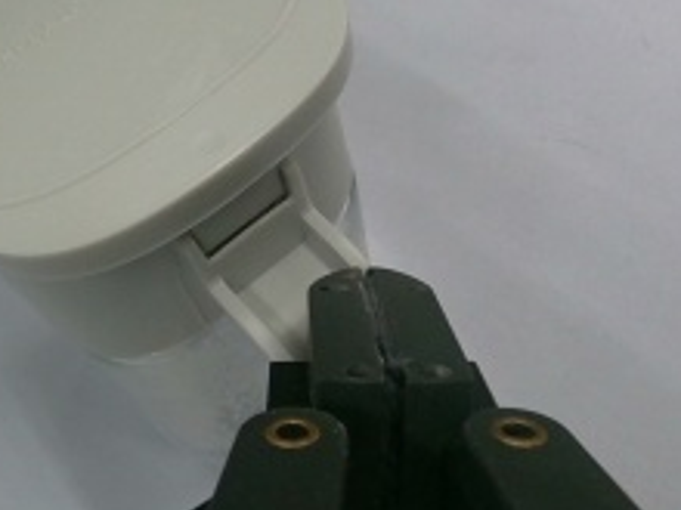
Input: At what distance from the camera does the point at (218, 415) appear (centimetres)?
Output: Approximately 16.0 centimetres.
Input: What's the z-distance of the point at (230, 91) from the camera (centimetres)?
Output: Roughly 11.0 centimetres.
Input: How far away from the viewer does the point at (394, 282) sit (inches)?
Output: Estimated at 4.4 inches.
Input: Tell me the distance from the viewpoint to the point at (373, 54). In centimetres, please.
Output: 26.8 centimetres from the camera.
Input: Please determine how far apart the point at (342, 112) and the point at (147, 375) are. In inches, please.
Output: Estimated: 5.9 inches.
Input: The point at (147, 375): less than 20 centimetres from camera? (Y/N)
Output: Y
